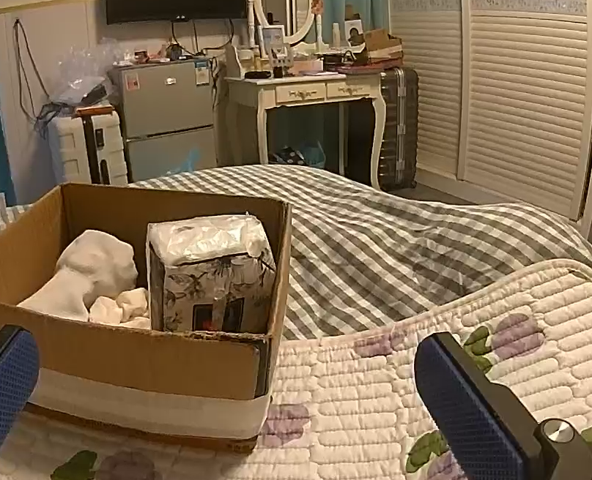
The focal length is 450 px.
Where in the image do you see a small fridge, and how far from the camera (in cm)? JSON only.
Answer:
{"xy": [164, 112], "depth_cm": 178.2}

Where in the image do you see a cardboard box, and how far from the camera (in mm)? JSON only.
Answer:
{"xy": [149, 353], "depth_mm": 235}

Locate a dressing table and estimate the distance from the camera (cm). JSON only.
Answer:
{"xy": [309, 90], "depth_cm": 205.3}

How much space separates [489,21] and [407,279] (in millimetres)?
2139

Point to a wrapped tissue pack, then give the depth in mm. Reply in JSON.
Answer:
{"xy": [212, 276], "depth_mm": 294}

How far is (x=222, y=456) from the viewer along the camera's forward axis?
28.3 cm

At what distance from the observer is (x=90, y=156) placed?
163.4cm

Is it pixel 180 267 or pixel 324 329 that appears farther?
pixel 324 329

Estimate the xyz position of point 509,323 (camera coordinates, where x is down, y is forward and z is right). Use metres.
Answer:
(0.070, 0.334, 0.175)

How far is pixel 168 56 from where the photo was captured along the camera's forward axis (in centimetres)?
181.0

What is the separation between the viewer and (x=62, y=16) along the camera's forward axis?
1.690 m

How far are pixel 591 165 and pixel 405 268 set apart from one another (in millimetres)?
1900

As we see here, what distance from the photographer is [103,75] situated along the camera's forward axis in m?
1.675

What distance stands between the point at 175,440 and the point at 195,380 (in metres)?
0.072

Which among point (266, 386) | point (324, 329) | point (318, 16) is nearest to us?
point (266, 386)

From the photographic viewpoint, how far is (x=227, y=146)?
2.140m

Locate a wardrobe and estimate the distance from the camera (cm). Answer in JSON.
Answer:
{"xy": [500, 17], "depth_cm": 193.1}

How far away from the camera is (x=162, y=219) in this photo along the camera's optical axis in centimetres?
39.5

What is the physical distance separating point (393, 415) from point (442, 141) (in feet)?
8.092

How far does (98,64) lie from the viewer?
1.724m

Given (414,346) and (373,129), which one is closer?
(414,346)

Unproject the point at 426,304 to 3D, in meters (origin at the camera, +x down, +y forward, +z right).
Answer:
(0.060, 0.407, 0.122)

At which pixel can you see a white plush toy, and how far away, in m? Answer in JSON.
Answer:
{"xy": [91, 273], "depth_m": 0.349}
